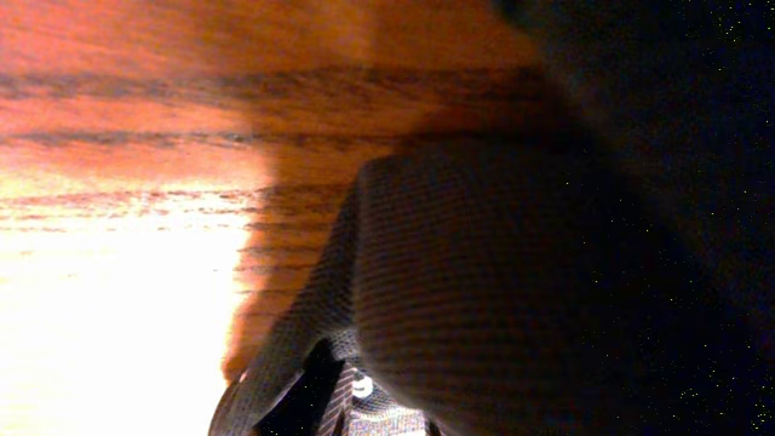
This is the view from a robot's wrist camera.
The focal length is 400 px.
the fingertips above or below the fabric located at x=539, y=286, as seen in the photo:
below
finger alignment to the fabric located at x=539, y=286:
0.021 m right; 0.041 m up
